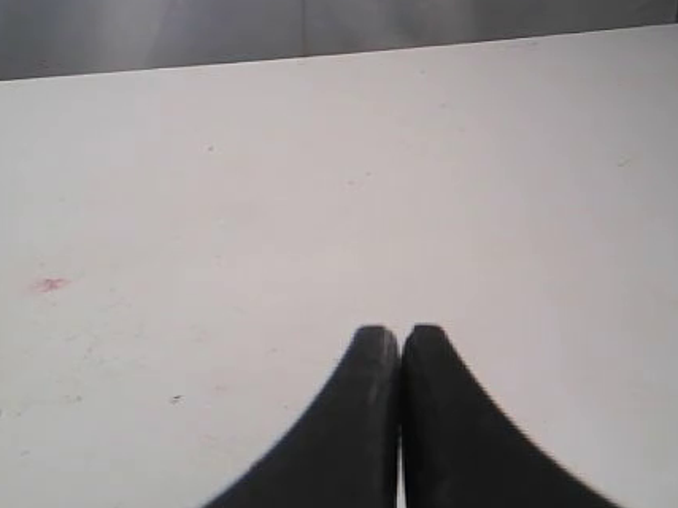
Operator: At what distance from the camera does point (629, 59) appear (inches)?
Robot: Around 24.9 in.
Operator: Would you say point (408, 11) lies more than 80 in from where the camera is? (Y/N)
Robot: N.
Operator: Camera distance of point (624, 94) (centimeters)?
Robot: Around 58.5 cm.
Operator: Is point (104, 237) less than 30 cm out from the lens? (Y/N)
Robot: N.
